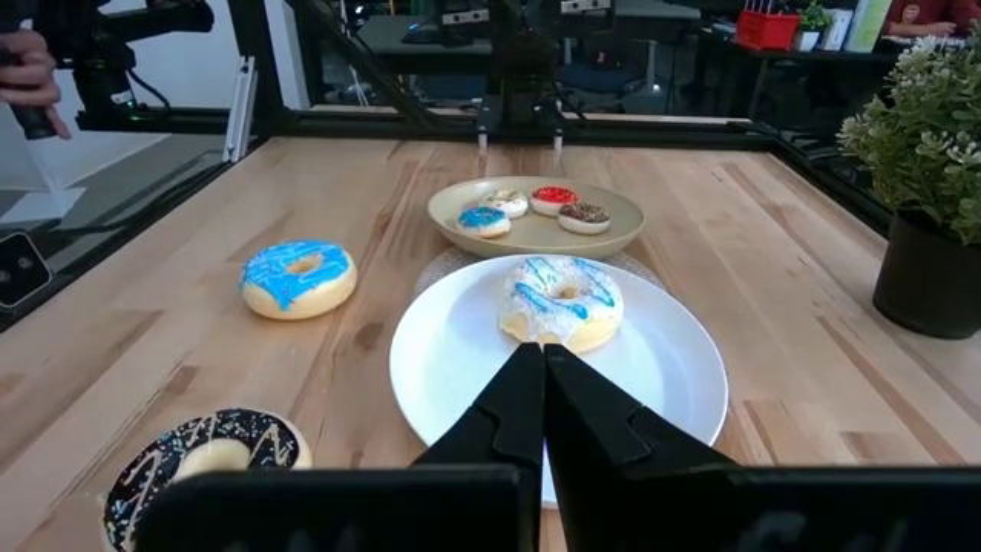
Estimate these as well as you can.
**Dragging a cursor across the photo from the left edge to the right edge, which would it pass first, the potted plant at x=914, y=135 or the dark sprinkled donut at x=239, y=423?**
the dark sprinkled donut

**Hooking the dark sprinkled donut and towing it leftward across the picture would take it which way, toward the centre or away from the centre?**
away from the centre

**The potted plant would end up on which side, right or left, if the picture were turned through 360°?**
right

